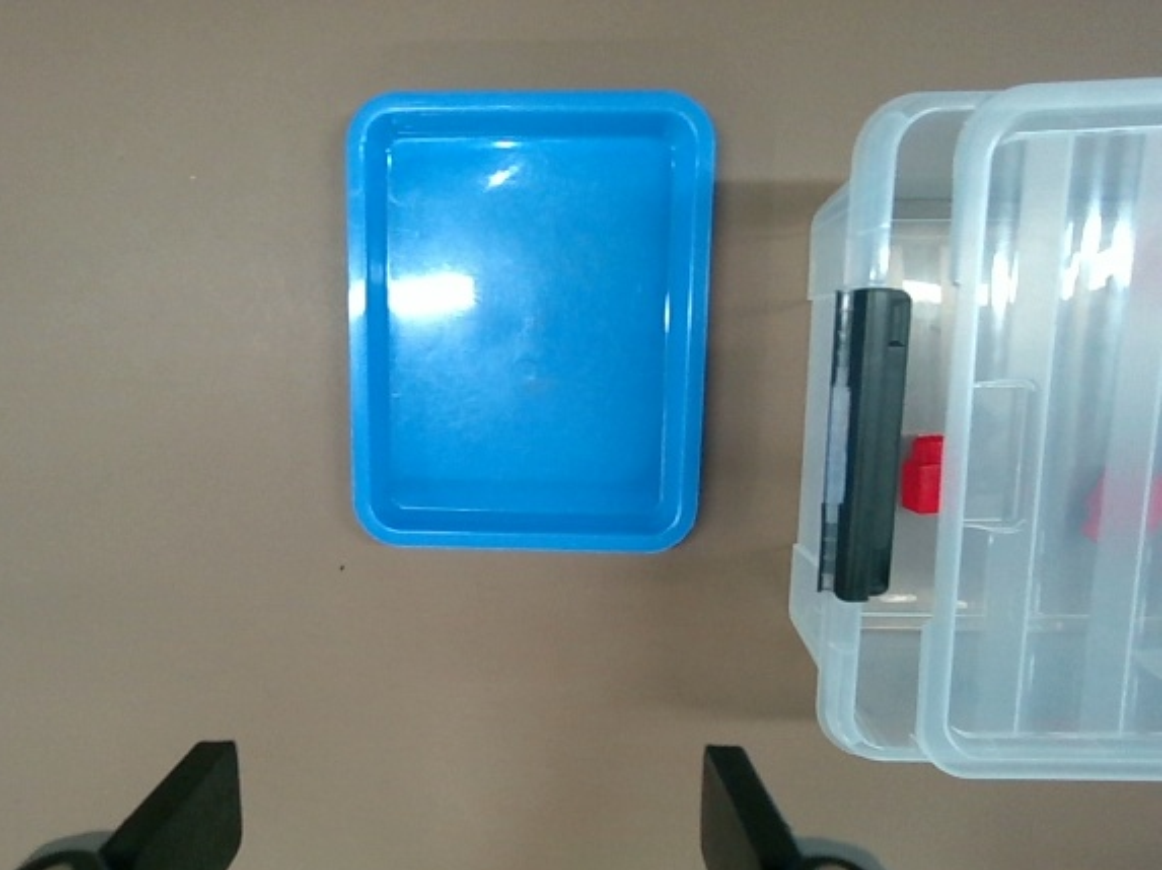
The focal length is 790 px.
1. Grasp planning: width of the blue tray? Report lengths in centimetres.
26.5
